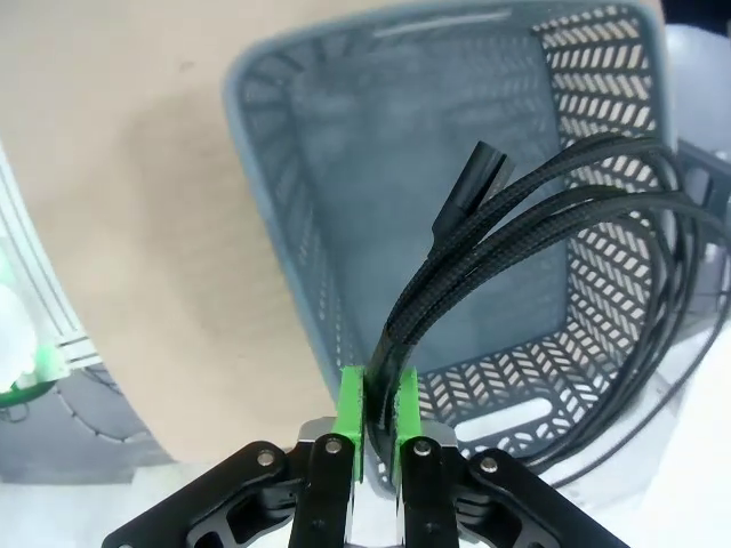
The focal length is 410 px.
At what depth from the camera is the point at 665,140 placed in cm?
18.5

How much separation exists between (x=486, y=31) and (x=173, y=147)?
0.789 feet

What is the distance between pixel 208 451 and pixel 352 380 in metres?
0.356

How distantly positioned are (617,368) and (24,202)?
0.524 metres

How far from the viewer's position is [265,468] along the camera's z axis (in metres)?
0.089

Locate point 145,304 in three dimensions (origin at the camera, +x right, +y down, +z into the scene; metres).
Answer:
(-0.193, 0.019, 0.320)

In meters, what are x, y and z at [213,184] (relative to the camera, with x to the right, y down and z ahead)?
(-0.116, -0.071, 0.285)

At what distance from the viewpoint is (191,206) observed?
0.290 metres

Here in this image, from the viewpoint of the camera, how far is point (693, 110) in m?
1.124

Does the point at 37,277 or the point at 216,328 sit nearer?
the point at 216,328

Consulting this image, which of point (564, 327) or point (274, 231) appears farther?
point (564, 327)

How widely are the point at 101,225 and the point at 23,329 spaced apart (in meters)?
0.355

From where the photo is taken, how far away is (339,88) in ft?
0.863

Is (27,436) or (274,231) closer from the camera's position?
(274,231)

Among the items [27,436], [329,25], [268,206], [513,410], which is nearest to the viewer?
[329,25]

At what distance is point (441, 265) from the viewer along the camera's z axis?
116 mm

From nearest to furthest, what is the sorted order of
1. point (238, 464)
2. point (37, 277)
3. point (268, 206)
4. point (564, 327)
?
point (238, 464), point (268, 206), point (564, 327), point (37, 277)

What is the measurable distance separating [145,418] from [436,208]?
356 millimetres

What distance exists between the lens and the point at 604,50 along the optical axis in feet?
0.653

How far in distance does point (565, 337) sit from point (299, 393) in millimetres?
259

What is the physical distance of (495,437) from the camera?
299 mm

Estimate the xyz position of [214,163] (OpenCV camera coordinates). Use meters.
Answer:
(-0.113, -0.085, 0.279)

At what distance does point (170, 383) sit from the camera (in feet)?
1.178
